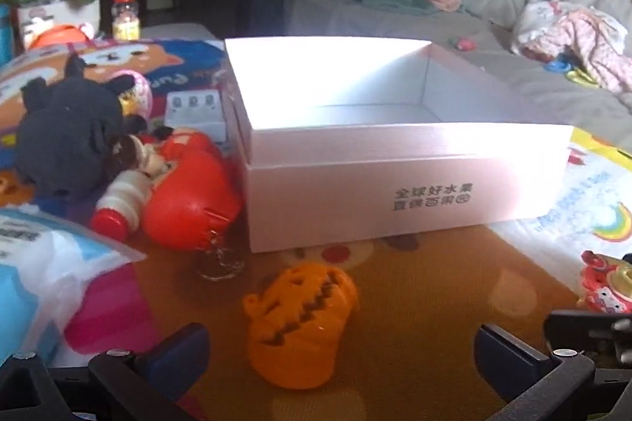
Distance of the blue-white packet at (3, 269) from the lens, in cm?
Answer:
about 13.0 cm
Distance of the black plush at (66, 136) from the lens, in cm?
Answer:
about 21.2 cm
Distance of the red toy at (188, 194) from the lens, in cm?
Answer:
about 18.6 cm
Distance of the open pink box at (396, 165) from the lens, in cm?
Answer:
about 20.7 cm
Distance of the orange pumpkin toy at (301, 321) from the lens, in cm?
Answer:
about 15.5 cm
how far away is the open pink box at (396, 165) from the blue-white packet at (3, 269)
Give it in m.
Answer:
about 0.181 m
